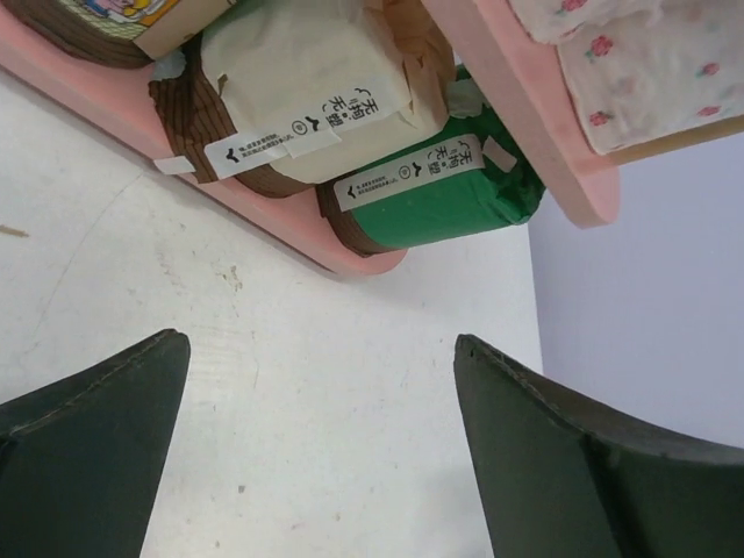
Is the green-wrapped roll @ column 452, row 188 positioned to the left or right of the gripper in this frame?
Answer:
Right.
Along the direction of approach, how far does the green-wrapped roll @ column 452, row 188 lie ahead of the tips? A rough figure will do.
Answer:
15 centimeters.
